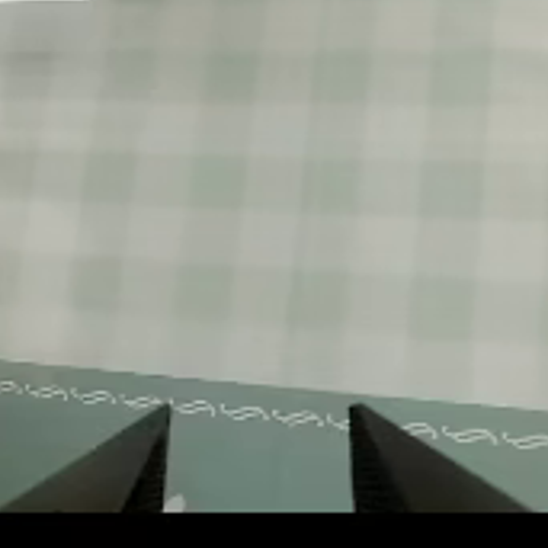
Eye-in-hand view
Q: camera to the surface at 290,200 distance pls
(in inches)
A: ~19.8 inches
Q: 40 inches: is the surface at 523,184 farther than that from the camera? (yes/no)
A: no
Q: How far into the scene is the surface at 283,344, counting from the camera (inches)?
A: ~19.2 inches
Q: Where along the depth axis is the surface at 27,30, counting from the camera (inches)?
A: ~22.4 inches
